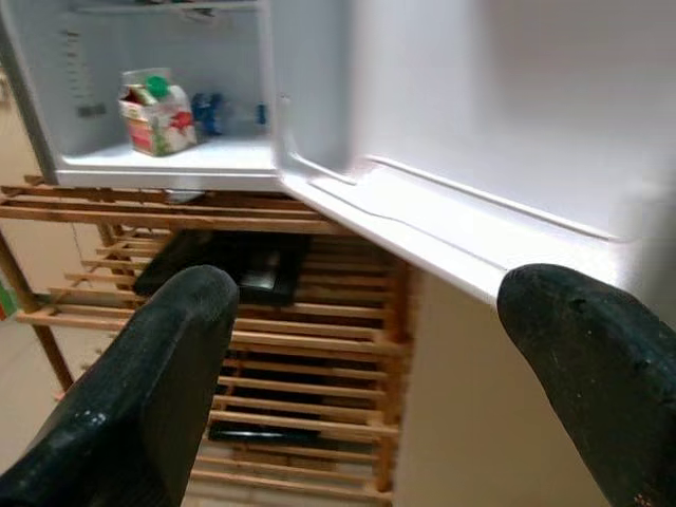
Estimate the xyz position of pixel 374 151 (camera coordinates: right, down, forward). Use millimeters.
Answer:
(34, -92, 407)

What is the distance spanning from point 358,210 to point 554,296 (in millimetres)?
291

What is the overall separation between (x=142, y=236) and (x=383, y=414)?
55.5cm

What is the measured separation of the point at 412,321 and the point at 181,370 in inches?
21.00

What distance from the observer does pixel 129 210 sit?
54.3cm

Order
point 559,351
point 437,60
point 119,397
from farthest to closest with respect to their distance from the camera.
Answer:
point 437,60, point 559,351, point 119,397

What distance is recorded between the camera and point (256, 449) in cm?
91.2

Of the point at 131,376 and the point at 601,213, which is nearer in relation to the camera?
the point at 131,376

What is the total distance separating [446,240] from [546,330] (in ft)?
0.733

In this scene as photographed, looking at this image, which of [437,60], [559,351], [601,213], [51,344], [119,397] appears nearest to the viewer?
[119,397]

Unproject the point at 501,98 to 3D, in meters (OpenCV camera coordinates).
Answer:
(0.107, -0.099, 0.280)

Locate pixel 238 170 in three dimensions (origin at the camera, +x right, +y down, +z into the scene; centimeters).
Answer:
(-13.4, -10.4, 57.0)

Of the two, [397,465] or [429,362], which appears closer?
[429,362]

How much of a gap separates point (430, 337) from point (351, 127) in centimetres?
29.3

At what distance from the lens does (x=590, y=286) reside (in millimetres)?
77

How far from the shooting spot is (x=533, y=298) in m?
0.088

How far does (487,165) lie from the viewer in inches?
11.88

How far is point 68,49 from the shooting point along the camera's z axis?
55.4cm

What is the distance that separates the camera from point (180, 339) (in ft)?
0.227

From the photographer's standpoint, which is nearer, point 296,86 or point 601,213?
point 601,213

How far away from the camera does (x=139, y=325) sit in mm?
69

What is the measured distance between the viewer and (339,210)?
1.234 feet

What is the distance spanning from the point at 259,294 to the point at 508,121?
1.562 ft
